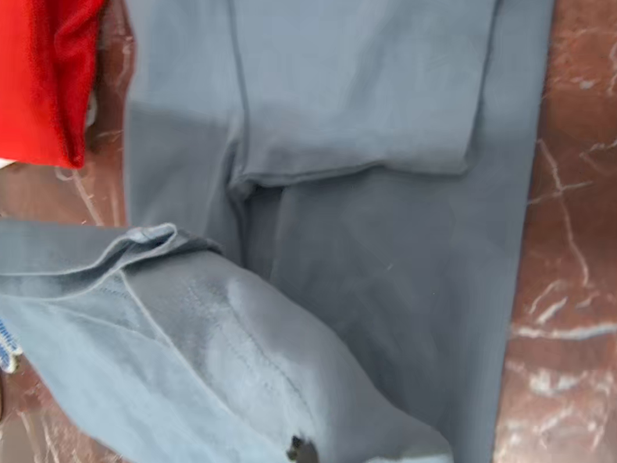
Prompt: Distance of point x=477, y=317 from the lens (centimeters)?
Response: 15.6 cm.

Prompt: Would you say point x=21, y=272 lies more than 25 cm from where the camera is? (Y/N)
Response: N.

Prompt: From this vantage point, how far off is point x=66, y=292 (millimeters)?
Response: 165 mm.

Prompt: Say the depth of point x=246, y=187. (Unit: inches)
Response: 8.2 in.

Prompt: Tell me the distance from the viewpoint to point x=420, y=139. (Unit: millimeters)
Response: 163 mm.

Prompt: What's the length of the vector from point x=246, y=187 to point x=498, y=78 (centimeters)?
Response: 12.6 cm.

